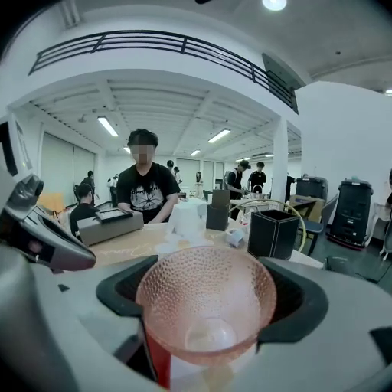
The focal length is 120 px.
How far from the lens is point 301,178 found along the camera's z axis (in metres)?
1.594

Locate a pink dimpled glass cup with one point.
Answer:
(207, 302)

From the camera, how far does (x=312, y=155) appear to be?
1.761 m

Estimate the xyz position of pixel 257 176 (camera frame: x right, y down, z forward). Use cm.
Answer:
(160.9, -52.4, 276.4)

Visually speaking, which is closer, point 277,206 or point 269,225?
point 269,225

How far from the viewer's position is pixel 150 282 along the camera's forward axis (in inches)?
3.09

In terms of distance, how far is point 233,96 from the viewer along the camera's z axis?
4.968 feet

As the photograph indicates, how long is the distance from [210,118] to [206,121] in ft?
0.620

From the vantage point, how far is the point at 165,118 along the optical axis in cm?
272.2

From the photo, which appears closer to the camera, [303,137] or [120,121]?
[303,137]

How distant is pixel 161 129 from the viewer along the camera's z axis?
332.5 cm

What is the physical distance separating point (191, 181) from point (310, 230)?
15.814ft

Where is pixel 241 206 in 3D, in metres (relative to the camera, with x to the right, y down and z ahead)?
(0.750, 0.171, 1.811)

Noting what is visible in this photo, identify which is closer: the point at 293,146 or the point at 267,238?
the point at 267,238

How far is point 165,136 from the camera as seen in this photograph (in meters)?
3.824

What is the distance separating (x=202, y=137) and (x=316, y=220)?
3898 millimetres

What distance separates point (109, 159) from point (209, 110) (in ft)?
15.785

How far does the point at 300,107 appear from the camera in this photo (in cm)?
184.8
